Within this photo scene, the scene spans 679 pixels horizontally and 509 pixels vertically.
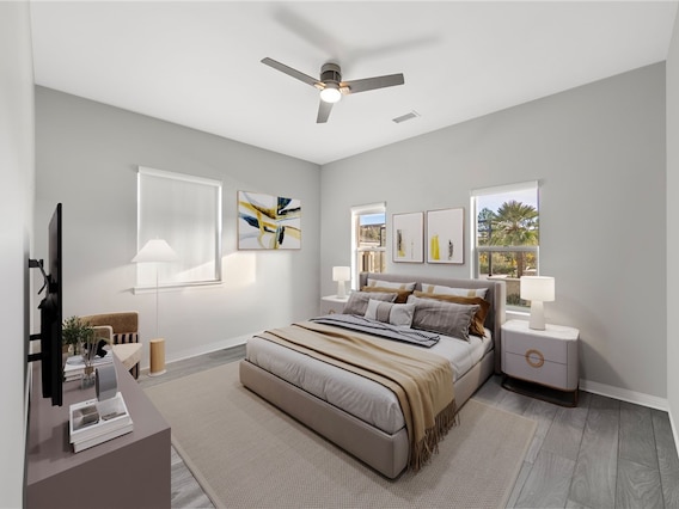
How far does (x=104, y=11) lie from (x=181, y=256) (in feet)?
8.42

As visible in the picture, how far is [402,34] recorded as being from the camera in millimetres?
2313

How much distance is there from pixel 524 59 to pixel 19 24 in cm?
323

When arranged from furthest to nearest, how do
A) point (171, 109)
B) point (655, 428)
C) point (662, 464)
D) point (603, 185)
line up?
point (171, 109) > point (603, 185) > point (655, 428) > point (662, 464)

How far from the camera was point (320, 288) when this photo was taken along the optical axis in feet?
18.7

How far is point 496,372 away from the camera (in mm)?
3333

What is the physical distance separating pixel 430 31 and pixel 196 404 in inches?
142

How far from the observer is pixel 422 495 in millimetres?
1769

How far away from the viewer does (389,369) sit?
2209mm

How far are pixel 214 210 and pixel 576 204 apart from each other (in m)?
4.29

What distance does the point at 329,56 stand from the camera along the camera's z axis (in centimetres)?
257

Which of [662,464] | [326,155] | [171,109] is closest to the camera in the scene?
[662,464]

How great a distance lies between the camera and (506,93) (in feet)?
10.3

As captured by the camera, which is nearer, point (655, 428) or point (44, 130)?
point (655, 428)

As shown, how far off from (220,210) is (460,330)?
3.41 metres

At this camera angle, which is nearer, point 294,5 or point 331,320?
point 294,5

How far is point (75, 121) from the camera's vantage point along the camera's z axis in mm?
3212

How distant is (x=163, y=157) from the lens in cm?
381

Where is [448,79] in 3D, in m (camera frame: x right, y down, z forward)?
(1.03, -1.65, 2.89)

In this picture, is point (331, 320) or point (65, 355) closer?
point (65, 355)

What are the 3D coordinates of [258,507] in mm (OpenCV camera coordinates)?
(-446, 1400, 1715)

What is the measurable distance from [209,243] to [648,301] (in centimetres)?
481

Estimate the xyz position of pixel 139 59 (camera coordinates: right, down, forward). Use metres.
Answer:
(-1.68, -1.64, 2.62)
